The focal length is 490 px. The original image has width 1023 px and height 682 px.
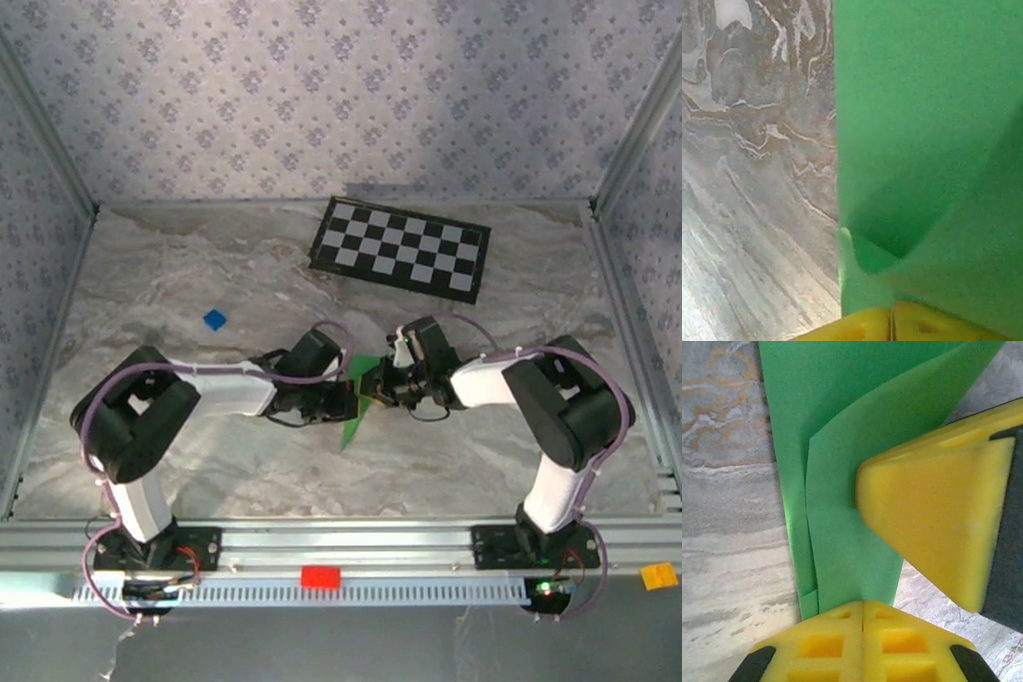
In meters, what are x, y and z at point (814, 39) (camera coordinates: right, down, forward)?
(-0.008, -0.027, 0.101)

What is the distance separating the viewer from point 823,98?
0.104 metres

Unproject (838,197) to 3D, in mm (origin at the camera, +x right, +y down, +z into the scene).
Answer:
(-3, 6, 106)

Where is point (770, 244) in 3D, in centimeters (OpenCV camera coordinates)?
(-2.3, 2.1, 14.4)

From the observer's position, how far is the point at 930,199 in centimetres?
8.1

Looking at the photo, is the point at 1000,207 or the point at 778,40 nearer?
the point at 1000,207

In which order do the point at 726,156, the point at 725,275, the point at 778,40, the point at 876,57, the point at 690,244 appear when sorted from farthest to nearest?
the point at 690,244
the point at 725,275
the point at 726,156
the point at 778,40
the point at 876,57

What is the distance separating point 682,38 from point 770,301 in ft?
0.291

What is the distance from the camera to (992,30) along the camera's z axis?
0.209ft

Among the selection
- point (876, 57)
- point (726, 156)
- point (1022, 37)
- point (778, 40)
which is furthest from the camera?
point (726, 156)

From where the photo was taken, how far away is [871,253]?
98 mm

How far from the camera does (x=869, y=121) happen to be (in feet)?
0.295

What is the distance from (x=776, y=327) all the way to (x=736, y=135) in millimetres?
60

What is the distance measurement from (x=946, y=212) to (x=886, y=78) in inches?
0.97

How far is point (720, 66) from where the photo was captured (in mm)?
142

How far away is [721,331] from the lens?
0.662 feet

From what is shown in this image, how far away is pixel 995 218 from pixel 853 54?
40 mm

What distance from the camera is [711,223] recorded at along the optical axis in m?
0.180

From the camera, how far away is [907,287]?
0.090 metres

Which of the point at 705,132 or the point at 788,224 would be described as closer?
the point at 788,224

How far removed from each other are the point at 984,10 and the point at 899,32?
0.058 ft

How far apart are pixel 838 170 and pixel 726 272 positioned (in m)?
0.094

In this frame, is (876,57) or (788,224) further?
(788,224)
